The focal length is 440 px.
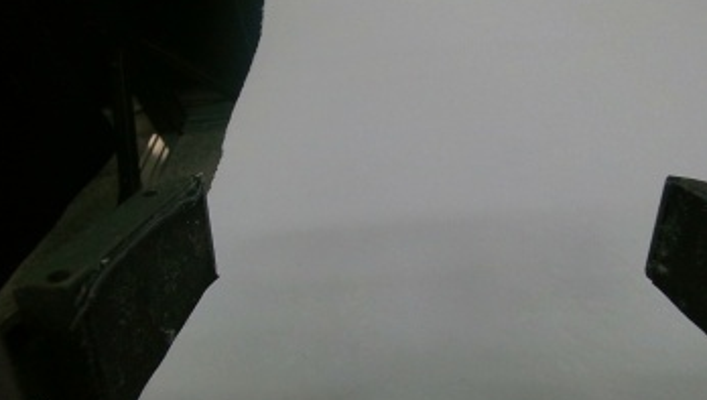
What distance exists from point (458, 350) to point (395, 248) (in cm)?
4.1

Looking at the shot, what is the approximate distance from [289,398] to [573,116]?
0.158 metres

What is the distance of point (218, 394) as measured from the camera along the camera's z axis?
130 mm

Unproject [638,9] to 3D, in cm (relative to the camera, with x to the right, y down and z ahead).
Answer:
(16.6, -11.1, 23.9)

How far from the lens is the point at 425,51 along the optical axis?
0.239 m

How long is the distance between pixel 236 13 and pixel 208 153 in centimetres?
46.2

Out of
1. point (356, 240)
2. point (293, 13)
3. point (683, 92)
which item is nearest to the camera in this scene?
point (356, 240)

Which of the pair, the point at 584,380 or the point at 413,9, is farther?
the point at 413,9

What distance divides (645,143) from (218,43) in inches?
53.27

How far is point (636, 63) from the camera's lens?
204mm

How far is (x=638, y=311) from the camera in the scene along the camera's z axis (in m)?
0.124

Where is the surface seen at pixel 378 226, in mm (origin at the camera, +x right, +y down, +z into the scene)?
(9, 9, 161)

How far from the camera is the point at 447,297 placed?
13.7 cm

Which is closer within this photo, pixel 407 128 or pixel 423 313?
pixel 423 313

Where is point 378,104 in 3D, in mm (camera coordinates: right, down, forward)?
(12, -46, 212)

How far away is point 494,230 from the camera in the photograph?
0.151 metres

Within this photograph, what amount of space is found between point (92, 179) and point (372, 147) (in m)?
1.262

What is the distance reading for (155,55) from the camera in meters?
1.266

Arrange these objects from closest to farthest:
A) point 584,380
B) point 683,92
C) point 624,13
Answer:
point 584,380
point 683,92
point 624,13

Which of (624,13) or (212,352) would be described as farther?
(624,13)

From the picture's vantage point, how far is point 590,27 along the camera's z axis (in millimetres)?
233

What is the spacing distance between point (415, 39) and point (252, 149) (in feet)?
0.385

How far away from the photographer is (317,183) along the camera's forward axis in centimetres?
18.0
